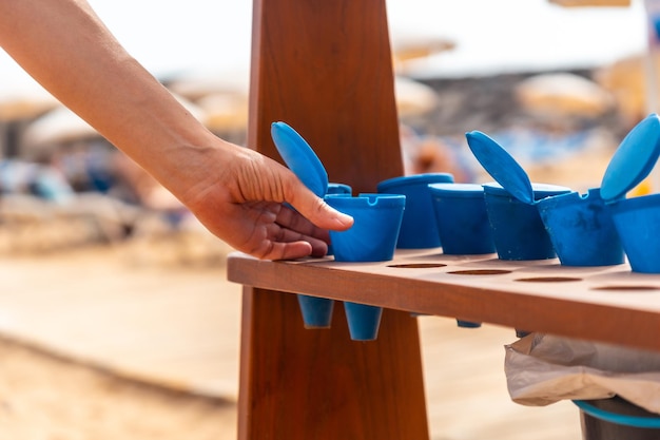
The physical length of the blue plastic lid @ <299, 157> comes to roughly 8.0 centimetres.
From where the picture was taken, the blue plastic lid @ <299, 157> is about 105.4 centimetres away.
